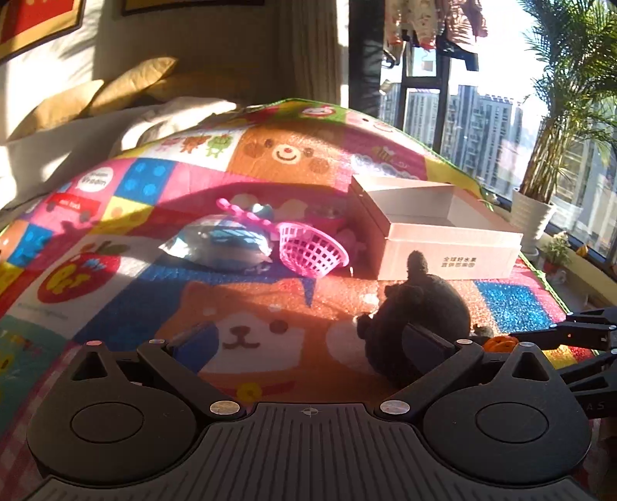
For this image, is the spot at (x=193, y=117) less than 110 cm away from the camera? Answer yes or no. Yes
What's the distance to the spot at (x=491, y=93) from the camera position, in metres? 1.83
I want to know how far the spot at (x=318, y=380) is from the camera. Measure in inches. 8
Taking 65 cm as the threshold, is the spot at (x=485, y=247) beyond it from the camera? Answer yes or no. No
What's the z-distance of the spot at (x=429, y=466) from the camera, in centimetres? 4
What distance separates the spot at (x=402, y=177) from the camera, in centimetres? 55
